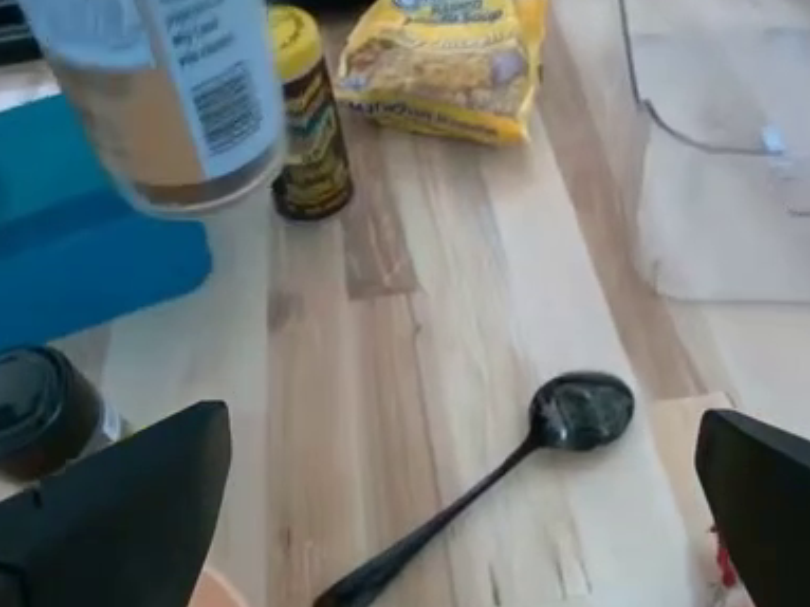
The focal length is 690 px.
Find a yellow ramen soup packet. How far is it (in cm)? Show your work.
Location: (438, 64)
Opposite edges: (347, 46), (538, 70)
Apparent span = √((538 - 347)² + (70 - 46)²) = 193 px
Real span ≈ 12.6 cm
Distance from the camera = focal length · real span / apparent span = 690 · 12.6 / 193 = 45.0 cm
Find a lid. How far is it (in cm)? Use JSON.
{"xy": [299, 47], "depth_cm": 32.8}
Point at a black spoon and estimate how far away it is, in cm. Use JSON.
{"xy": [584, 400], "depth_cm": 31.3}
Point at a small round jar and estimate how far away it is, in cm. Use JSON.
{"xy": [26, 419], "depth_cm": 22.2}
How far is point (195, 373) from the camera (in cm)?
35.3
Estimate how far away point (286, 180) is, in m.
0.385
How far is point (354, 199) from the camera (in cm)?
41.4
